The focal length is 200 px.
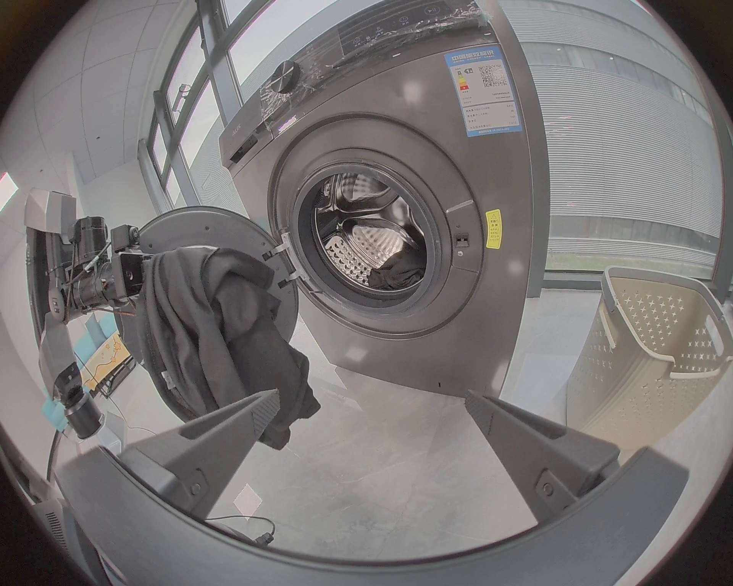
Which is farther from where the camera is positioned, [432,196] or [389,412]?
[389,412]

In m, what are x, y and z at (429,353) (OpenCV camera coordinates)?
(0.141, 0.140, 0.432)

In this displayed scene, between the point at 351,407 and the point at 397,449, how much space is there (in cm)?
19.9

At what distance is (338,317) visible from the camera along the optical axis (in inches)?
20.63

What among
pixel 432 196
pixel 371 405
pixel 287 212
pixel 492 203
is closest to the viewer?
pixel 492 203

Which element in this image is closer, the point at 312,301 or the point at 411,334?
the point at 411,334

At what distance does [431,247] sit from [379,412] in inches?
19.49

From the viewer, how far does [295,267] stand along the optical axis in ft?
1.580

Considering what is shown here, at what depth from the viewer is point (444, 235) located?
0.909ft

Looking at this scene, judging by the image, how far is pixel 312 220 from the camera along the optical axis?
438 millimetres

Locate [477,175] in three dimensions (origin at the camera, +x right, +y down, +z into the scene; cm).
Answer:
(13.4, -14.3, 20.2)

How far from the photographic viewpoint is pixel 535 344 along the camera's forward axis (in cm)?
52.9

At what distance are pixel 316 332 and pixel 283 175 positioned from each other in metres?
0.464

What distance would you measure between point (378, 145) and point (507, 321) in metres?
0.342

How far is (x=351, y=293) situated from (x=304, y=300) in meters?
0.151

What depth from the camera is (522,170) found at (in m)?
0.171

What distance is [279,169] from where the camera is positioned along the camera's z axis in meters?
0.328

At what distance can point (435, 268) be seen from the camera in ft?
1.019

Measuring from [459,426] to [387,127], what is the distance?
64.4 cm

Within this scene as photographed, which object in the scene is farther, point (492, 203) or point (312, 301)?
point (312, 301)

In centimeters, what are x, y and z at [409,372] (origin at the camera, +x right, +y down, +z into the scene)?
(11.4, 21.9, 51.4)

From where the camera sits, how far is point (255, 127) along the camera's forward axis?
27.5 cm

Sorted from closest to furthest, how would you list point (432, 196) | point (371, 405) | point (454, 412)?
point (432, 196) < point (454, 412) < point (371, 405)
